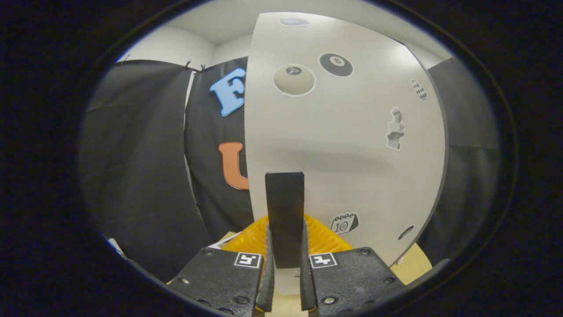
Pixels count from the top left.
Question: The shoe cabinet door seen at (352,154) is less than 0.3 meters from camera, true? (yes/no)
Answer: yes

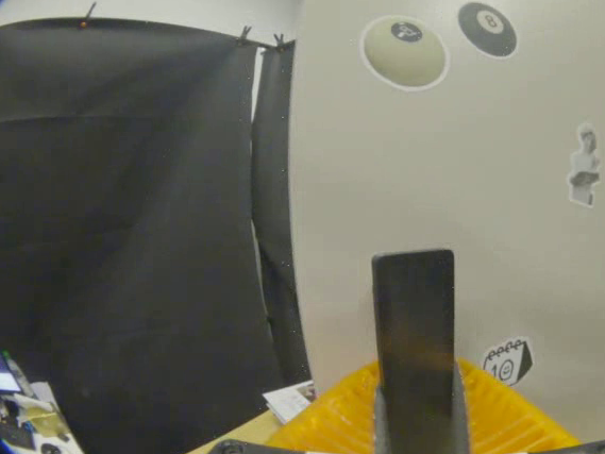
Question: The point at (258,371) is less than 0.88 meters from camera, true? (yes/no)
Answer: no

